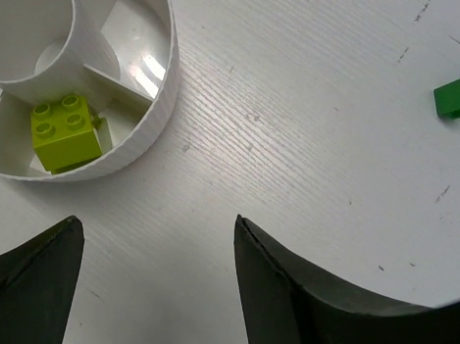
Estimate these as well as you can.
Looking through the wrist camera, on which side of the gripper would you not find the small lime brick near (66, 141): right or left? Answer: Right.
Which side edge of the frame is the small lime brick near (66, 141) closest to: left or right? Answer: Left.
